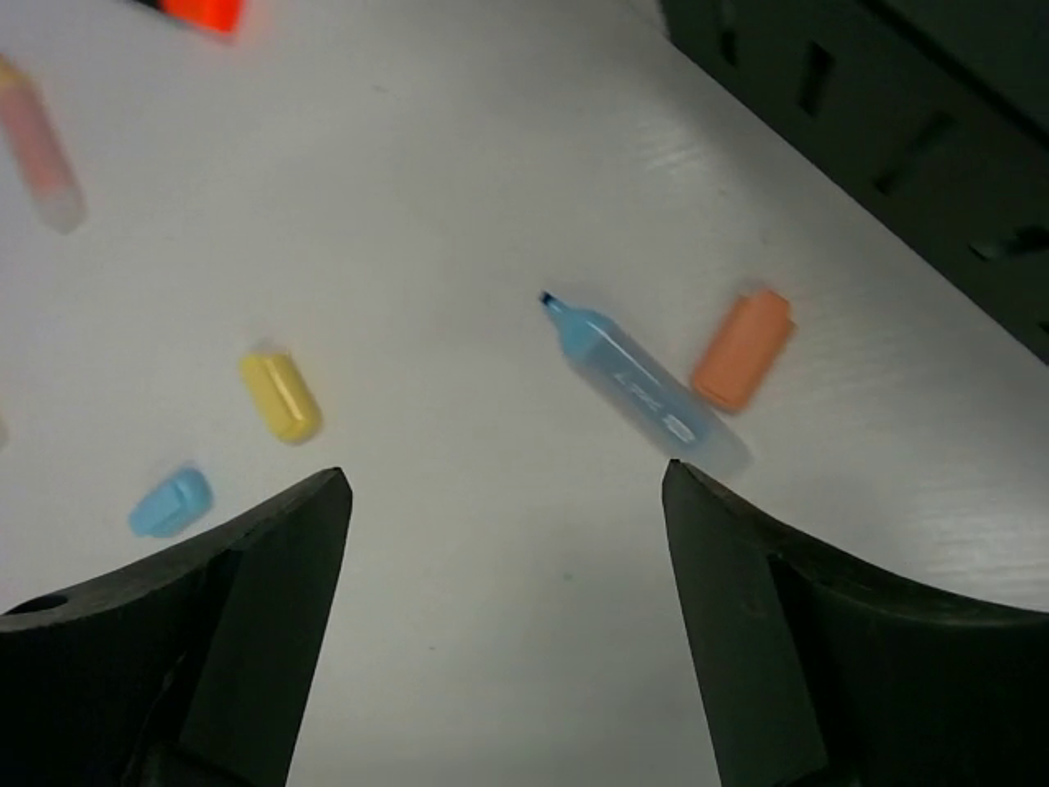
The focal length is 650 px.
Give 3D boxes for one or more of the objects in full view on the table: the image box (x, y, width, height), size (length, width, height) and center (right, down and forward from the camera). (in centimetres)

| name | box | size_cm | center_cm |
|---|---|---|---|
| yellow marker cap | [239, 353, 82, 91] | [4.6, 2.0, 1.7] | [-11.4, 0.1, 30.8] |

